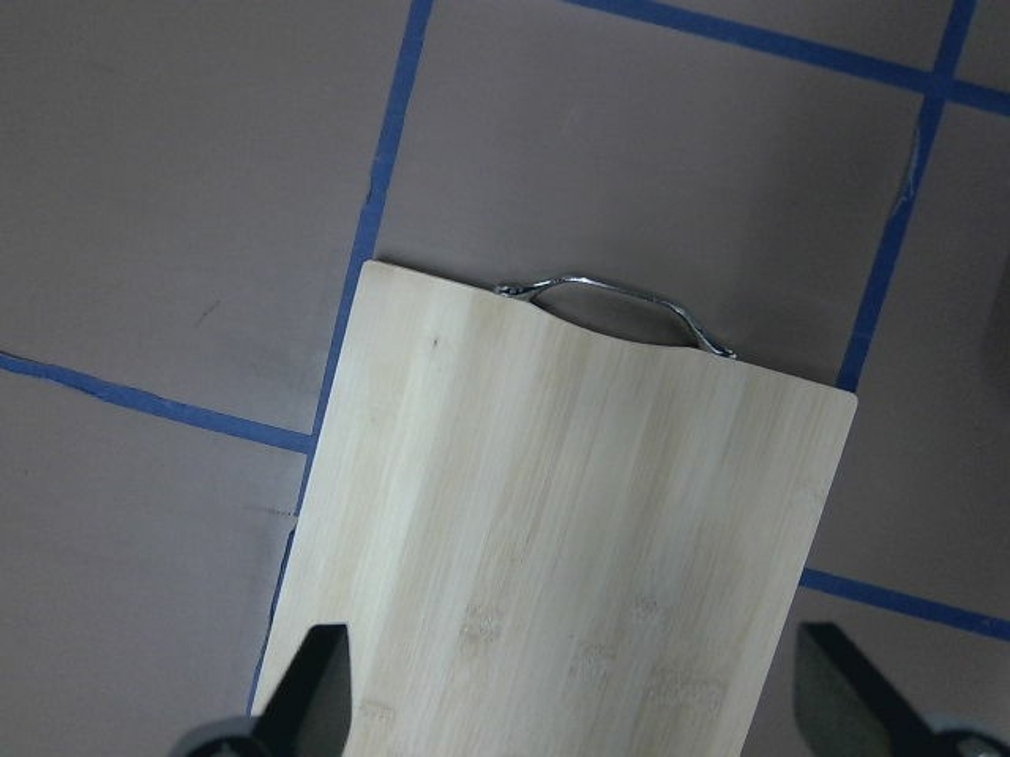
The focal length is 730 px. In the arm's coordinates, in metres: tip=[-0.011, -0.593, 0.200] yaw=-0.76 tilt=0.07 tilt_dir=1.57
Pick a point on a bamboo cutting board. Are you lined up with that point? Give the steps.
Bamboo cutting board: pixel (559, 521)
Spot straight below the gripper: (556, 476)
Offset right in the image ≈ 0.002 m
Offset up in the image ≈ -0.022 m
Image right, in the arm's axes = (cos(yaw), sin(yaw)) = (cos(-0.76), sin(-0.76)) = (0.725, -0.689)
Image up, in the arm's axes = (-sin(yaw), cos(yaw)) = (0.689, 0.725)
Move = offset right × image right + offset up × image up = 0.002 × (0.725, -0.689) + (-0.022) × (0.689, 0.725) = (-0.014, -0.017) m
Goal = tip + move = (-0.011, -0.593) + (-0.014, -0.017) = (-0.025, -0.610) m
Distance to move = √((-0.014)² + (-0.017)²) = 0.022 m
Lined up (within 0.02 m)? 0.022 ≥ 0.02, so no
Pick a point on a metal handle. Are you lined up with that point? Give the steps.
Metal handle: pixel (510, 290)
Spot straight below the gripper: (556, 476)
Offset right in the image ≈ -0.020 m
Offset up in the image ≈ 0.088 m
Image right, in the arm's axes = (cos(yaw), sin(yaw)) = (cos(-0.76), sin(-0.76)) = (0.725, -0.689)
Image up, in the arm's axes = (-sin(yaw), cos(yaw)) = (0.689, 0.725)
Move = offset right × image right + offset up × image up = -0.020 × (0.725, -0.689) + 0.088 × (0.689, 0.725) = (0.046, 0.078) m
Goal = tip + move = (-0.011, -0.593) + (0.046, 0.078) = (0.035, -0.515) m
Distance to move = √(0.046² + 0.078²) = 0.091 m
Lined up (within 0.02 m)? 0.091 ≥ 0.02, so no
